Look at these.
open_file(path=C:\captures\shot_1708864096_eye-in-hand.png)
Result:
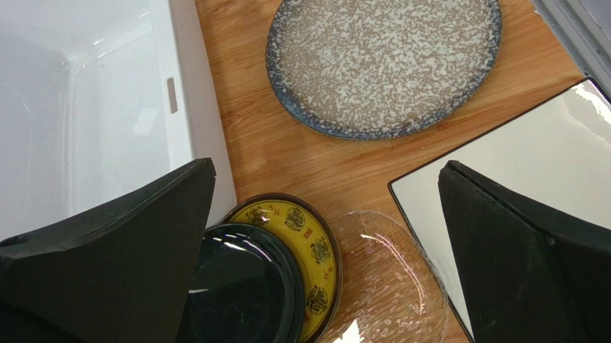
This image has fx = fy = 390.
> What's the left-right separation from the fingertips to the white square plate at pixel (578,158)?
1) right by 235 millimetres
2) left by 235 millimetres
1)
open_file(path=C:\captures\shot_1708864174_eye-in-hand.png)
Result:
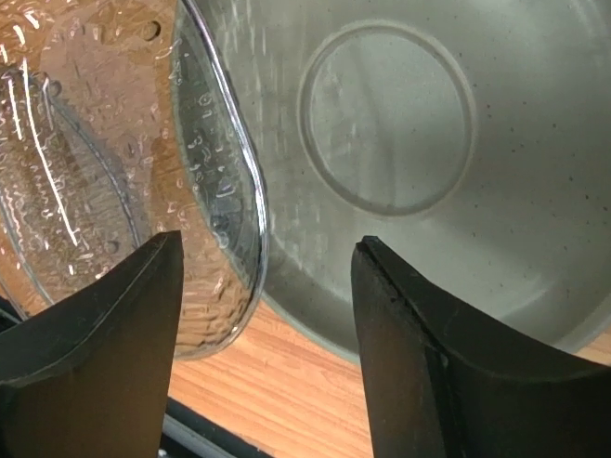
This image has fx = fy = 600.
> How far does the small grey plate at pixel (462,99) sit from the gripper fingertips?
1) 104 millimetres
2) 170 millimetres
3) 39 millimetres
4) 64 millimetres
4)
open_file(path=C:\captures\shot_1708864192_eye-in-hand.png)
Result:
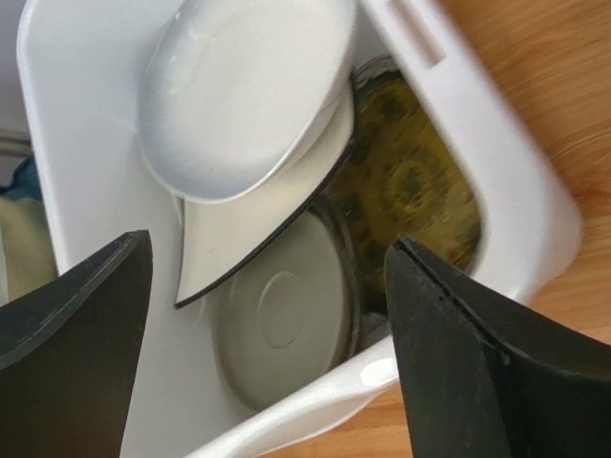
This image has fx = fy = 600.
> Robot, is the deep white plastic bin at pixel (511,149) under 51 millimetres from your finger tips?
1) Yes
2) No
2)
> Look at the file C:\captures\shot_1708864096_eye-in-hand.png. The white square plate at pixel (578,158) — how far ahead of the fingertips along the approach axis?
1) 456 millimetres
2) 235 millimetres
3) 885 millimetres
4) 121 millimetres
4)
